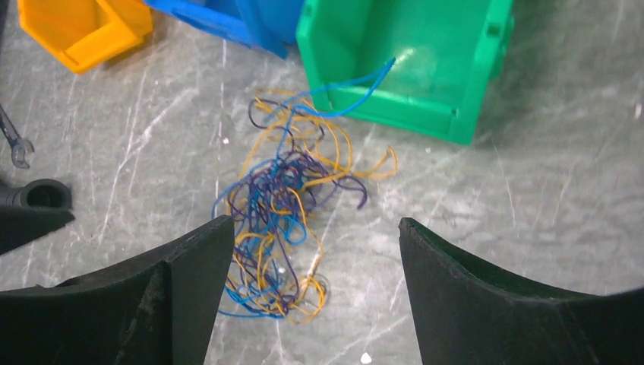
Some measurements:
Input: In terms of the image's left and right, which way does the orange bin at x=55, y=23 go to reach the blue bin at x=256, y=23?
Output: Right
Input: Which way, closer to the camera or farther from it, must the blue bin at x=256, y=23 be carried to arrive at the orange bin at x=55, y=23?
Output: Farther
